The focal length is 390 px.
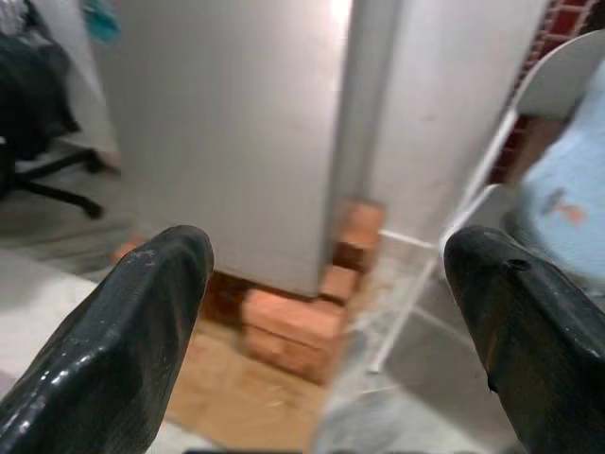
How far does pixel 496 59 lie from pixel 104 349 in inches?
39.80

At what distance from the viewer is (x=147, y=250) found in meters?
0.08

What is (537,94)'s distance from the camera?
76.5 centimetres

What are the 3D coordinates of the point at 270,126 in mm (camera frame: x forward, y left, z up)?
(619, 52, 162)

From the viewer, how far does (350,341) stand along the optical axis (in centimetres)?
99.4

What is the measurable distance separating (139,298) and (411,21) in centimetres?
98.0

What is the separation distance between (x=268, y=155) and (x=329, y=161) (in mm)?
105

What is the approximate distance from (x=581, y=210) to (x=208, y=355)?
83.4 cm

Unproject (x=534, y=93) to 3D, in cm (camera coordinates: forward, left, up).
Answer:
(76.8, -46.7, 27.0)

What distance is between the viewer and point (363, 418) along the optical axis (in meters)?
0.85

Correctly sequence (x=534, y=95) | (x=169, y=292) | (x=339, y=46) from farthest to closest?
(x=534, y=95), (x=339, y=46), (x=169, y=292)

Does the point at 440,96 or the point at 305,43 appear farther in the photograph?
the point at 440,96

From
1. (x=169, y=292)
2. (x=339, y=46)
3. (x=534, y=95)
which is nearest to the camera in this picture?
(x=169, y=292)

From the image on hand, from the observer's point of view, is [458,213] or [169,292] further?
[458,213]

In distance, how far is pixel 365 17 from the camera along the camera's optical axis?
1.827 feet

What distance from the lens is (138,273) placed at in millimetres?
69

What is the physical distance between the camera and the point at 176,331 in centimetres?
8.0

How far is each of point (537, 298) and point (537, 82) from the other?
87.2 cm

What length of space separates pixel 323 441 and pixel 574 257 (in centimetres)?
60.1

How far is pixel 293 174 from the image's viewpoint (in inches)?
26.07

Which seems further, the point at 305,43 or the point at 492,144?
the point at 492,144

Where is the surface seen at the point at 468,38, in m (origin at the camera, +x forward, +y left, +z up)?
(0.857, -0.373, 0.425)

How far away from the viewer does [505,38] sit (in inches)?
32.96
